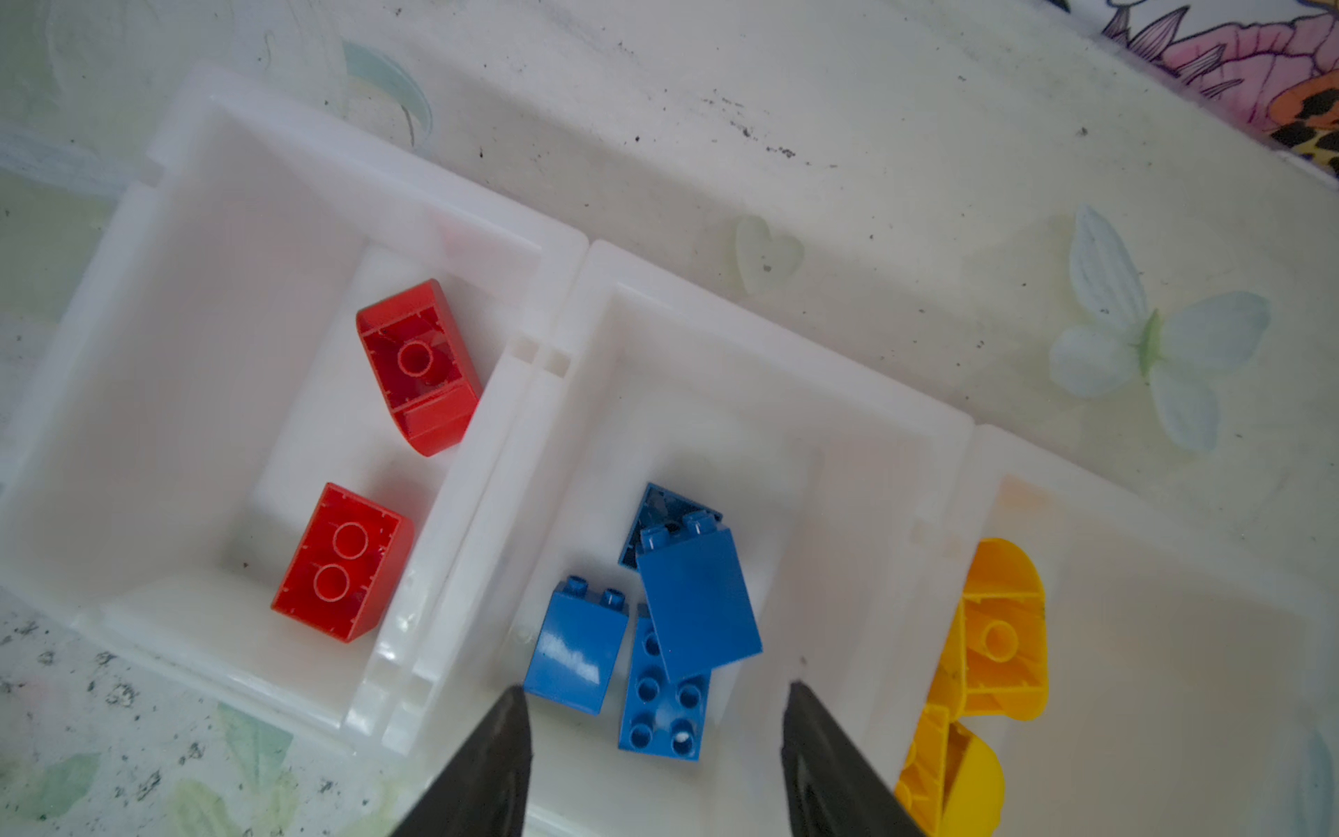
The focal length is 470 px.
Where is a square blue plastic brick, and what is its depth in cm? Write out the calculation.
Position in the image: (694, 588)
Endpoints: (648, 607), (744, 580)
Size in pixels = √((744 - 648)² + (607 - 580)²) = 100 px
Actual size ≈ 3.1 cm
Distance from the camera = focal length × actual size / size in pixels = 470 × 3.1 / 100 = 14.6 cm
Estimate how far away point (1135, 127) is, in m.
0.229
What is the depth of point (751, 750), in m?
0.163
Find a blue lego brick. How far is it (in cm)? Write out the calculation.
Position in the image: (583, 629)
Endpoints: (540, 631), (616, 655)
Size in pixels = √((616 - 540)² + (655 - 631)²) = 80 px
Actual size ≈ 3.1 cm
Distance from the camera = focal length × actual size / size in pixels = 470 × 3.1 / 80 = 18.2 cm
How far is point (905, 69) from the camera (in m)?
0.225
